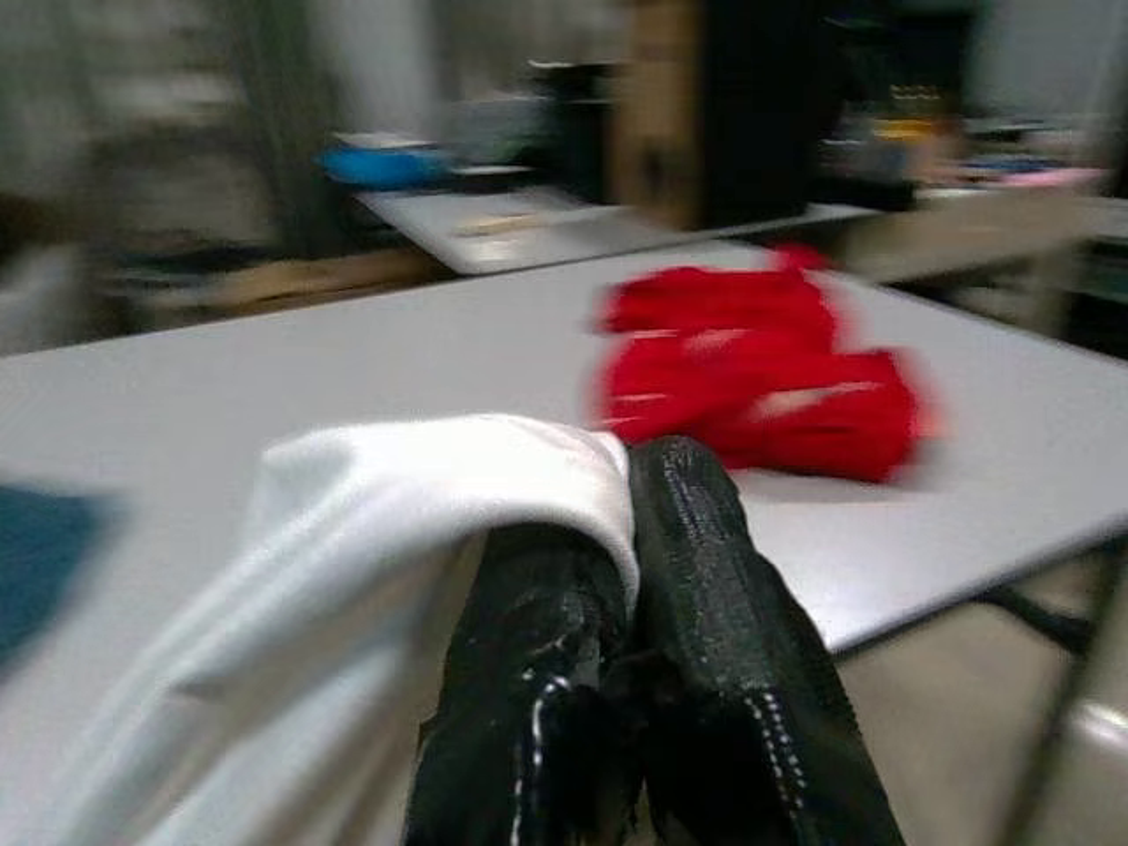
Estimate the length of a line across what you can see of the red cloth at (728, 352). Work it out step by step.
Physical size ≈ 21.0 cm
Endpoints: (624, 342), (899, 371)
Size in the image = √((899 − 624)² + (371 − 342)²) = 277 px
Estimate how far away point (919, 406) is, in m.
0.474
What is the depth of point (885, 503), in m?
0.423
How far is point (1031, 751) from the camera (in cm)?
80.7
